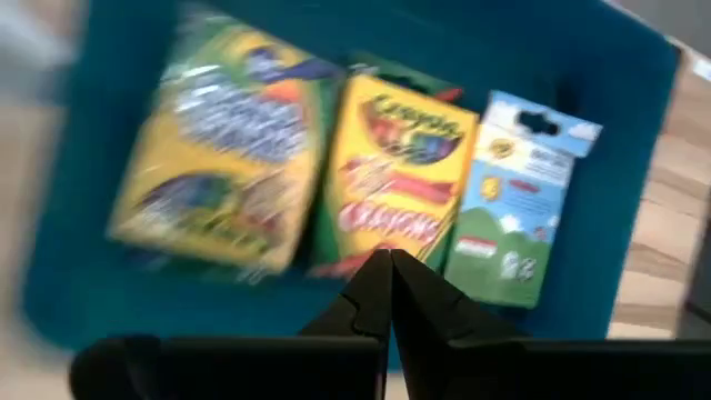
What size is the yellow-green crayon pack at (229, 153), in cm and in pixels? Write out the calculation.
Real size ≈ 10.1 cm
Opposite edges: (196, 256), (269, 35)
Size in pixels = √((269 - 196)² + (256 - 35)²) = 233 px
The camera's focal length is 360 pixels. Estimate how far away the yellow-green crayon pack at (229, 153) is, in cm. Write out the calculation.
Distance = focal length × real size / size in pixels = 360 × 10.1 / 233 = 15.6 cm
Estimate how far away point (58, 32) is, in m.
0.152
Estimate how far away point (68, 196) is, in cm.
15.8
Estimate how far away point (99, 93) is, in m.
0.158
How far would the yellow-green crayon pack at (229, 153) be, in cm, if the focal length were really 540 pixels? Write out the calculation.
Distance = focal length × real size / size in pixels = 540 × 10.1 / 233 = 23.4 cm
